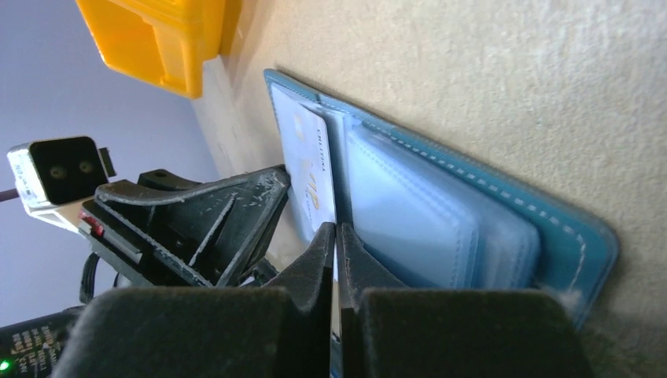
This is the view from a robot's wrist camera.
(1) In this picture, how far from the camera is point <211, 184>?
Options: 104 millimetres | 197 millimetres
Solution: 197 millimetres
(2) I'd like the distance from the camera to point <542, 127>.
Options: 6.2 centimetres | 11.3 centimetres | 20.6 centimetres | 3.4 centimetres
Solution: 6.2 centimetres
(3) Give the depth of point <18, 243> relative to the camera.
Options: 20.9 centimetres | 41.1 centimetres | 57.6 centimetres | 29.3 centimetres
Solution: 57.6 centimetres
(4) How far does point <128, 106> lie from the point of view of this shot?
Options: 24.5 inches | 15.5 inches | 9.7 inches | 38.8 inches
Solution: 24.5 inches
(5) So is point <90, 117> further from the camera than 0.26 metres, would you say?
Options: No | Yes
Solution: Yes
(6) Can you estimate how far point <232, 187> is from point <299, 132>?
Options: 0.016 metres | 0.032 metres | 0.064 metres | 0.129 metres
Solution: 0.064 metres
